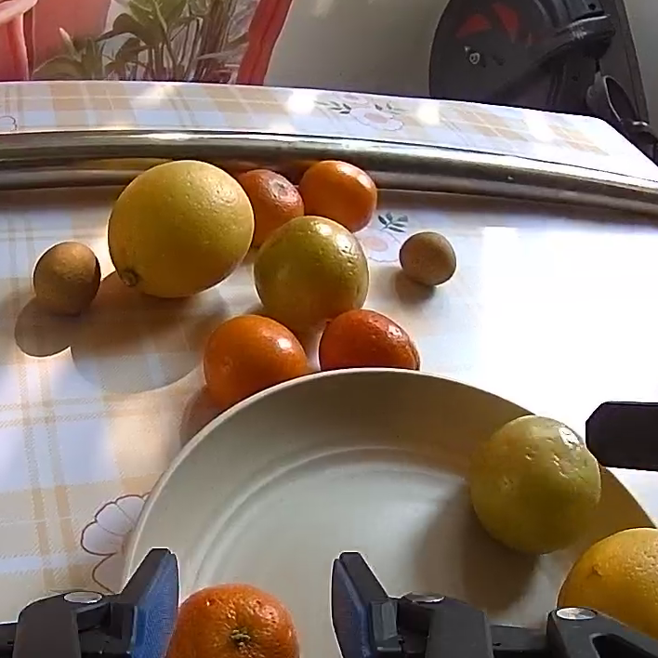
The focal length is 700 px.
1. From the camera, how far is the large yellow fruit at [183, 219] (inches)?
9.9 in
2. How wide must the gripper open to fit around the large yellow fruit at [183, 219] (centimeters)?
5.8 cm
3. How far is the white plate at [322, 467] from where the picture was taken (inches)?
9.2 in
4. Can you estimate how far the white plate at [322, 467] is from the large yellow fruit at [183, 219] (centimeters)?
10.4 cm
